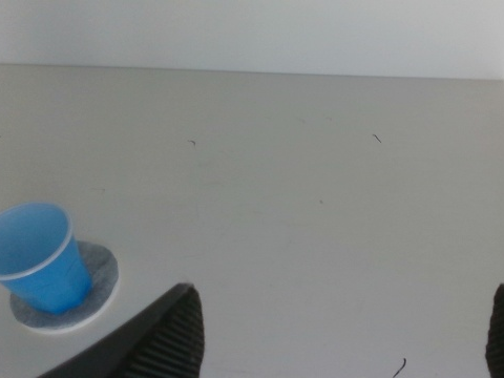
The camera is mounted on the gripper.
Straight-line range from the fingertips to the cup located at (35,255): 14in.
